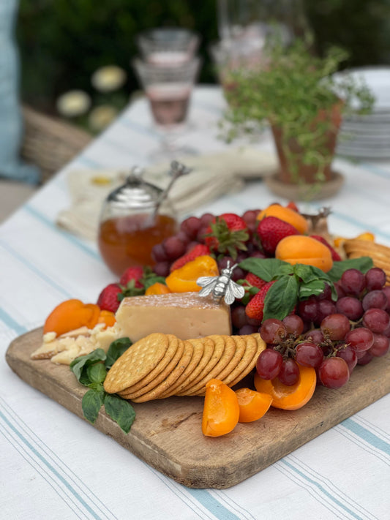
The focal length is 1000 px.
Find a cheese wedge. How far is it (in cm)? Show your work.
Position in the image: (173, 316)
Endpoints: (115, 316), (230, 316)
Size in pixels = 230 - 115 = 115 px
Actual size: about 10.5 cm
Depth = focal length * actual size / size in pixels = 1000 * 10.5 / 115 = 91.3 cm
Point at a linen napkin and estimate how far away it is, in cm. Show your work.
Position in the image: (181, 194)
Endpoints: (58, 213), (276, 161)
Size in pixels = sqrt((276 - 58)^2 + (213 - 161)^2) = 224 px
Actual size: about 31.0 cm
Depth = focal length * actual size / size in pixels = 1000 * 31.0 / 224 = 138.4 cm
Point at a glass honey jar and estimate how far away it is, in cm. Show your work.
Position in the image: (134, 224)
Endpoints: (115, 273), (149, 183)
Size in pixels = sqrt((149 - 115)^2 + (273 - 183)^2) = 96 px
Actual size: about 10.8 cm
Depth = focal length * actual size / size in pixels = 1000 * 10.8 / 96 = 112.5 cm
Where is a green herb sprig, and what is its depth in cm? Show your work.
Position in the image: (297, 281)
Endpoints: (252, 292), (372, 265)
Size in pixels = sqrt((372 - 252)^2 + (292 - 265)^2) = 123 px
Actual size: about 11.2 cm
Depth = focal length * actual size / size in pixels = 1000 * 11.2 / 123 = 91.1 cm
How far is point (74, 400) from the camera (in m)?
0.903
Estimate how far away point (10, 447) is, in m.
0.882
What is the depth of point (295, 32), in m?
1.809
